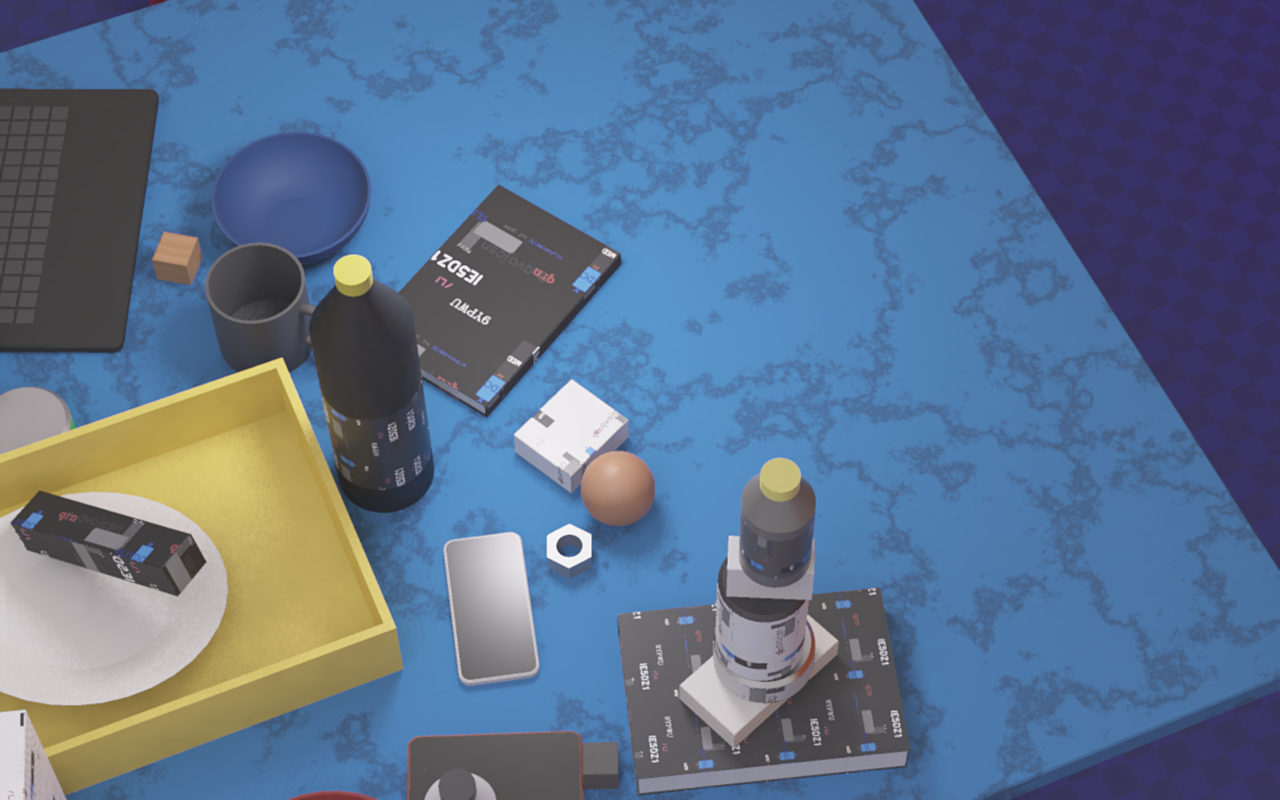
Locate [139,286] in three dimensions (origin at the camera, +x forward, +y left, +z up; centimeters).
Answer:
(249.1, 47.8, 10.8)

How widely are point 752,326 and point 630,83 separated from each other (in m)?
0.320

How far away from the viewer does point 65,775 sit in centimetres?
217.4

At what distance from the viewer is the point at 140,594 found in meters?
2.282

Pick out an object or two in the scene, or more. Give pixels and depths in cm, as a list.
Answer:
- block [600, 765]: 218.0 cm
- book [501, 296]: 245.9 cm

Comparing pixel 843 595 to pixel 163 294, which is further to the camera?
pixel 163 294

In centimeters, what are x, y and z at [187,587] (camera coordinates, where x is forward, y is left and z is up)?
(228.3, 39.6, -16.4)

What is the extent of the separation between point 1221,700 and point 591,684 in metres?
0.542

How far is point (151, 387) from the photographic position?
7.963 ft

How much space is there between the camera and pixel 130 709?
2.241m

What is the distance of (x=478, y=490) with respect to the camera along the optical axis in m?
2.363

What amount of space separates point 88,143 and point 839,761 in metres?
0.981

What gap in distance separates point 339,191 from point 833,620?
66.9 cm

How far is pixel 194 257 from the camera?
248.3 centimetres

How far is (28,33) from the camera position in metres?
3.688

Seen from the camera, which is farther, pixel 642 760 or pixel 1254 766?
pixel 1254 766

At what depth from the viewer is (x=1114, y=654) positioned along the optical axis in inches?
89.24

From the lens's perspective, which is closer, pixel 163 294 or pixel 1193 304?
pixel 163 294
